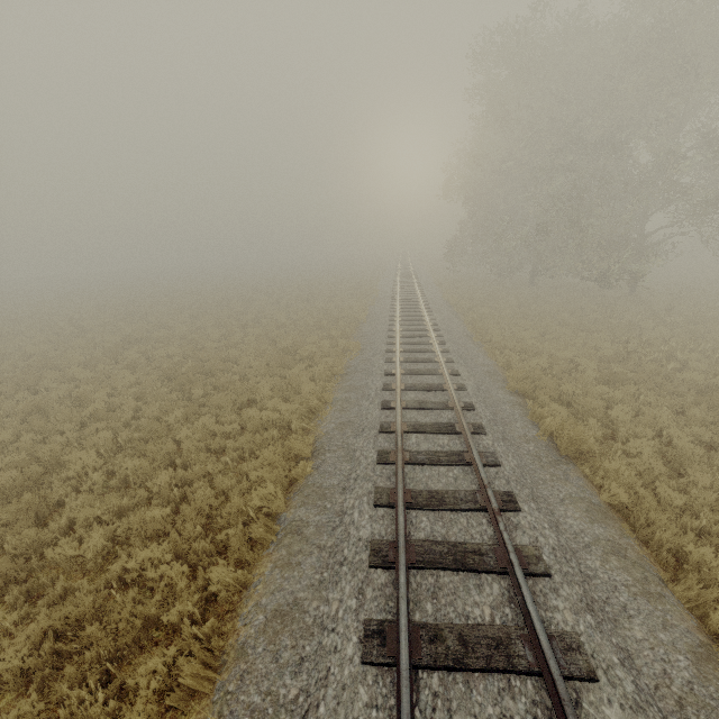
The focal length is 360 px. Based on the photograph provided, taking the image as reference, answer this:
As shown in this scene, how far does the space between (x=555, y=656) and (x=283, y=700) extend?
2999mm

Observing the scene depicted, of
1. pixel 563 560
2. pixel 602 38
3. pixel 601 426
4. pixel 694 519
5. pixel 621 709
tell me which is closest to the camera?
pixel 621 709

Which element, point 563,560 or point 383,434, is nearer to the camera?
point 563,560

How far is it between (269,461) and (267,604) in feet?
11.1

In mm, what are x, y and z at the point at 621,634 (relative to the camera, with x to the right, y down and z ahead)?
(3172, 3322, 4348)

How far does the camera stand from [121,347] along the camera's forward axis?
58.0 feet

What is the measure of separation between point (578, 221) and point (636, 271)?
15.4 ft

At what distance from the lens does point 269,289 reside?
1341 inches

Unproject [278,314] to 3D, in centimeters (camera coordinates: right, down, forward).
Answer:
(-525, -293, 2317)

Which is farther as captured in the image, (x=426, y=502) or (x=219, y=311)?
(x=219, y=311)

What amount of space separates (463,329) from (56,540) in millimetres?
16573

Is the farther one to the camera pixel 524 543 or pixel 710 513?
pixel 710 513

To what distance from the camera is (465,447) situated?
26.0 feet

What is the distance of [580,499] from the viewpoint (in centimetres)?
654

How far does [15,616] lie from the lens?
491 centimetres

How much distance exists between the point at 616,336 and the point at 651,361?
312 centimetres

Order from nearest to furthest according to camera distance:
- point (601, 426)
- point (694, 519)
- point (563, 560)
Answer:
point (563, 560)
point (694, 519)
point (601, 426)

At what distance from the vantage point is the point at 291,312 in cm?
2367

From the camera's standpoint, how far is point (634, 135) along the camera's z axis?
71.3 ft

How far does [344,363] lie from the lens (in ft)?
45.9

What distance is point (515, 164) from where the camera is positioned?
84.1ft

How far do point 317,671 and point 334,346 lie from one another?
13613 mm
